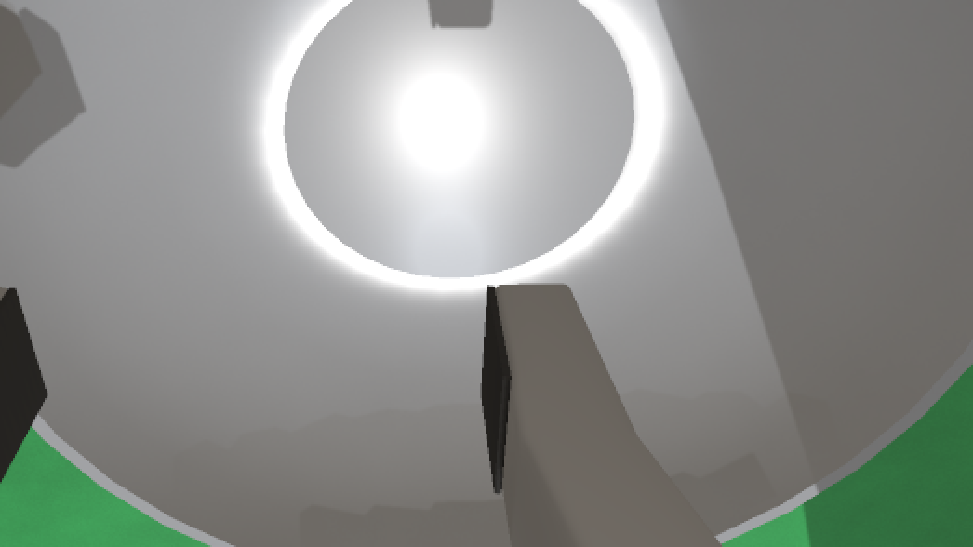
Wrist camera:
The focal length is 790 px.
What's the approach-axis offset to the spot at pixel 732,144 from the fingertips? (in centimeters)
5.9 cm
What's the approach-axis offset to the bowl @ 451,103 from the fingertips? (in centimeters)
6.3 cm
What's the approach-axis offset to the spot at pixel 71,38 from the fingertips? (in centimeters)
4.2 cm
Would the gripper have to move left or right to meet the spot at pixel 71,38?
Left
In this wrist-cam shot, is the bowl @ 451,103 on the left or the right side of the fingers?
Right
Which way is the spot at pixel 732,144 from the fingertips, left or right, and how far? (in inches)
Right: 3.4 in
